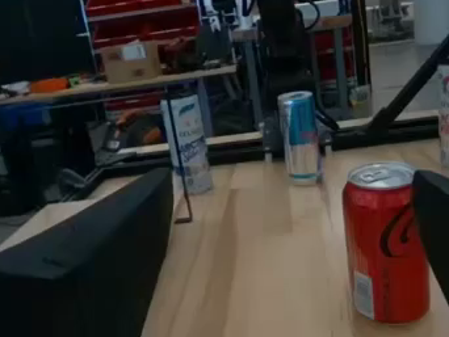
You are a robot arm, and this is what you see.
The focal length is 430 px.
Along the gripper's own up/down axis, how far is the red can from the gripper's pointing line? No need to be exact. -> 15 centimetres down
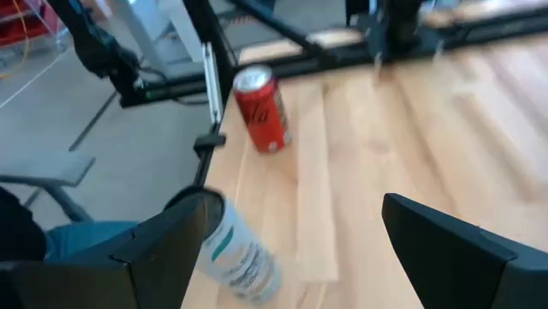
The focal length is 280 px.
Along the gripper's own up/down axis, how far is the white-and-blue canned beverage from the gripper's pointing line? No need to be exact. -> 11 centimetres down
